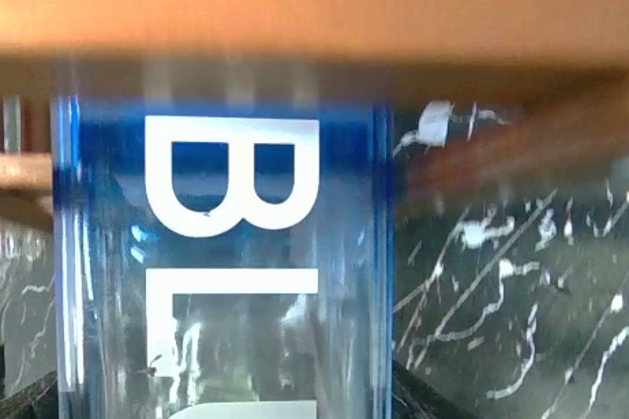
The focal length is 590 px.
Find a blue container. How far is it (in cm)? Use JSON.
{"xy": [221, 204], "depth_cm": 10.6}
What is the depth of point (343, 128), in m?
0.11
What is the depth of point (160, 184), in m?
0.11
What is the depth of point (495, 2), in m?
0.06
